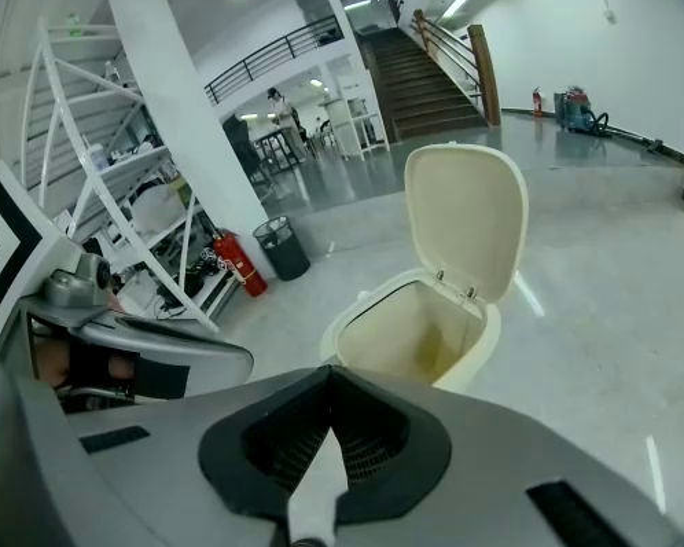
please estimate depth for the spot at pixel (330, 341)
A. 0.708 m B. 0.160 m C. 0.337 m D. 1.490 m
=> C
please estimate depth for the bin at pixel (416, 330)
A. 0.268 m B. 0.532 m C. 1.055 m
=> B
please estimate depth for the spot at pixel (337, 166)
A. 1.442 m B. 2.081 m
=> B
please estimate depth for the spot at pixel (392, 176)
A. 2.030 m B. 1.271 m
=> B
please estimate depth for the spot at pixel (367, 138)
A. 2.274 m B. 11.378 m C. 3.889 m D. 6.652 m
=> A
please estimate depth for the spot at pixel (495, 157)
A. 0.050 m B. 0.092 m C. 0.169 m
=> C
